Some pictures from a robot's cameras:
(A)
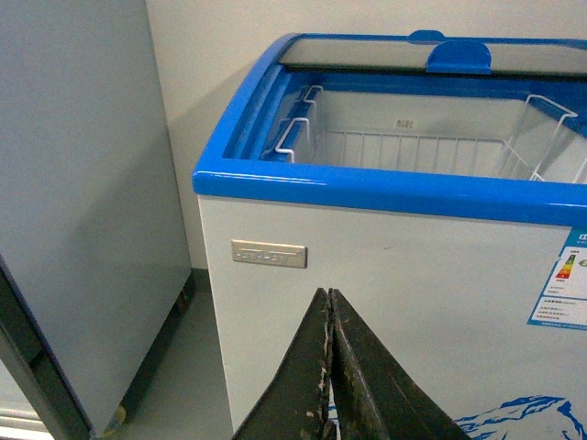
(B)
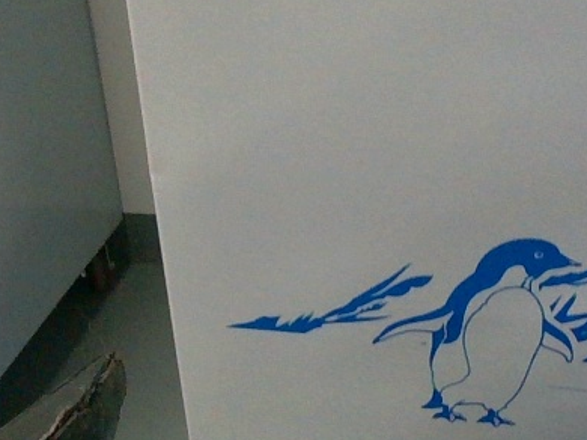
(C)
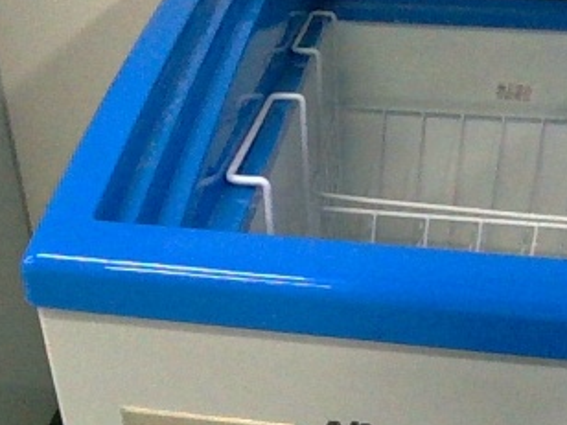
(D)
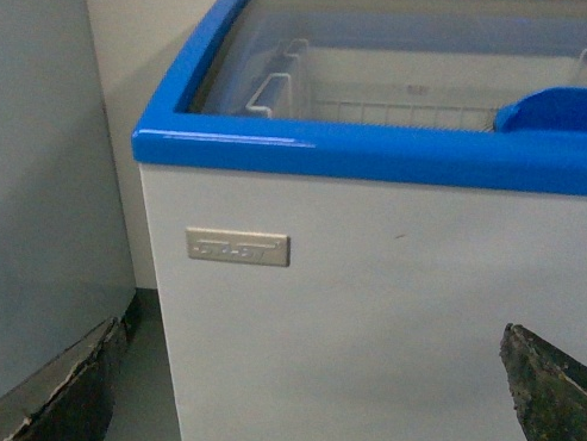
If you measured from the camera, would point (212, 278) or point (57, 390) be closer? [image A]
Point (212, 278) is nearer the lens.
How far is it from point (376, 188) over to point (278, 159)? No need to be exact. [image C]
Looks like 40 cm.
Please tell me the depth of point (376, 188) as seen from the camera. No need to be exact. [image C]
Depth: 79 cm.
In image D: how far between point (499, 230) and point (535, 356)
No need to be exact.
It comes to 21 cm.
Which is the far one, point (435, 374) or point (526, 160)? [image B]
Point (435, 374) is the farther one.
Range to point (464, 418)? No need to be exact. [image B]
34 cm.
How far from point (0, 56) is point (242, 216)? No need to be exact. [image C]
61 cm or so.
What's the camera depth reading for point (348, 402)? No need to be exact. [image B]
Its depth is about 35 cm.
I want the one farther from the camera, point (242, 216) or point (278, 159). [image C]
Point (278, 159) sits farther back.
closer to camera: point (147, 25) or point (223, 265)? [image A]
Closer: point (223, 265)
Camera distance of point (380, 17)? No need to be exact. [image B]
Depth: 25 cm.
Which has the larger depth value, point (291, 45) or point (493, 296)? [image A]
The more distant is point (291, 45).
